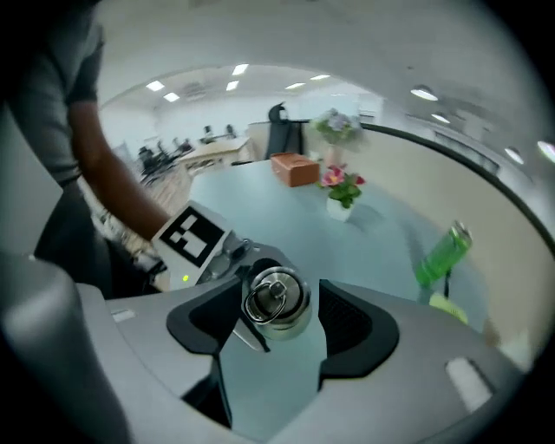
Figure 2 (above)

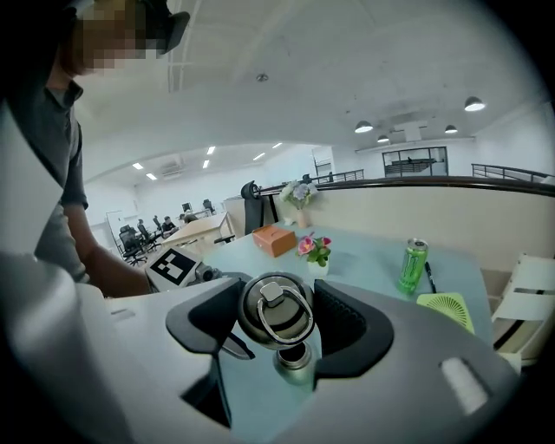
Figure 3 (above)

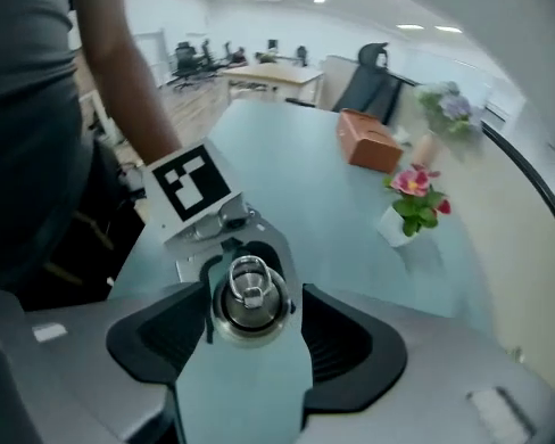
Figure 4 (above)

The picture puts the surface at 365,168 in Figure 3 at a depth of 545 centimeters.
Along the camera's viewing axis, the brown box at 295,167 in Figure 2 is 48 centimeters out.
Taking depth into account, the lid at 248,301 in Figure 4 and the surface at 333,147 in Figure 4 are 52 centimeters apart.
